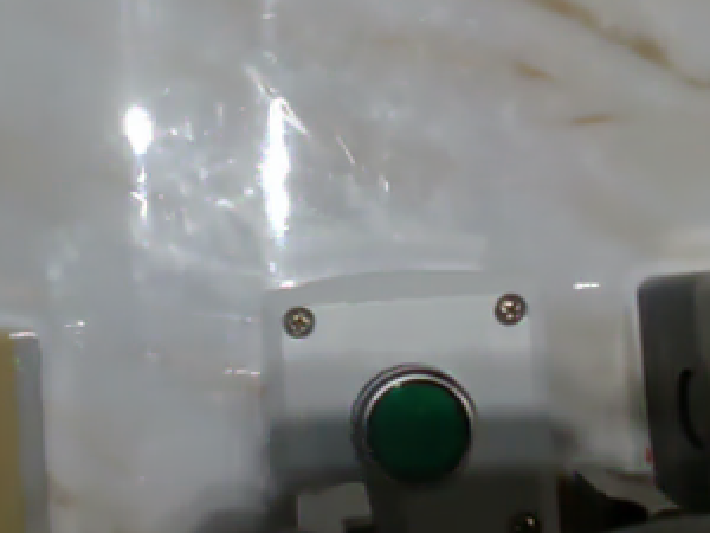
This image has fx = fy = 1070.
Operator: Please determine how far apart pixel (176, 271) and pixel (401, 41) are.
[A] 14.9cm
[B] 22.0cm
[C] 10.1cm
[D] 32.6cm
Robot: [C] 10.1cm
Operator: Please determine how far apart pixel (642, 332) and pixel (517, 29) are.
[A] 10.2cm
[B] 6.5cm
Robot: [A] 10.2cm
Operator: Please determine how far apart pixel (389, 245) and pixel (687, 27) are.
[A] 5.3cm
[B] 25.1cm
[C] 11.6cm
[D] 2.5cm
Robot: [C] 11.6cm
